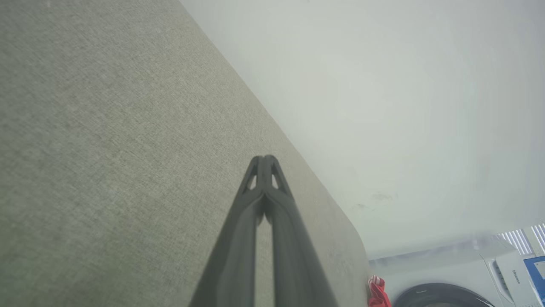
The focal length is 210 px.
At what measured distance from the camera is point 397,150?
0.709m

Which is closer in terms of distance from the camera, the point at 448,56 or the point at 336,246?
the point at 336,246

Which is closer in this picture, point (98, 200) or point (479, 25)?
point (98, 200)

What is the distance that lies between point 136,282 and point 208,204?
8.2cm

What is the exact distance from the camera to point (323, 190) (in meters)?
0.497

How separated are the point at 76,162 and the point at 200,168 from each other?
101 mm

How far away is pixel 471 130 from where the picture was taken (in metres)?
0.640

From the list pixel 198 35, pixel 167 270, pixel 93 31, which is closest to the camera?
pixel 167 270

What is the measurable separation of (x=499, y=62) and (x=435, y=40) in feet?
0.655

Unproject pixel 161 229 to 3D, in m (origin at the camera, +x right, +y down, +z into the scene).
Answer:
(-0.086, 0.066, 0.161)

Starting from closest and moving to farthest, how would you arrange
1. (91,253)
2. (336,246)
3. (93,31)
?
(91,253), (93,31), (336,246)

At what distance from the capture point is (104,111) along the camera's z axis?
0.161 meters

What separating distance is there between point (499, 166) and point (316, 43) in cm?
79.0

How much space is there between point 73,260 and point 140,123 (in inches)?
4.30

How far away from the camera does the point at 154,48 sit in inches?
9.36

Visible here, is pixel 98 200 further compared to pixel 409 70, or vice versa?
pixel 409 70

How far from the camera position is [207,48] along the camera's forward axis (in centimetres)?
35.0

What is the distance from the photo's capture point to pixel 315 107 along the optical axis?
2.095ft

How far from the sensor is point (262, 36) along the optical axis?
535 mm

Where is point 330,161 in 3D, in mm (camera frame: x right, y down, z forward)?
(215, 62, 763)

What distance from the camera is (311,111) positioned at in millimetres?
648

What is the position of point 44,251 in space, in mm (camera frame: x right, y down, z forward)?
(-124, 59, 106)

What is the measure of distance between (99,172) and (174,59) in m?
0.172
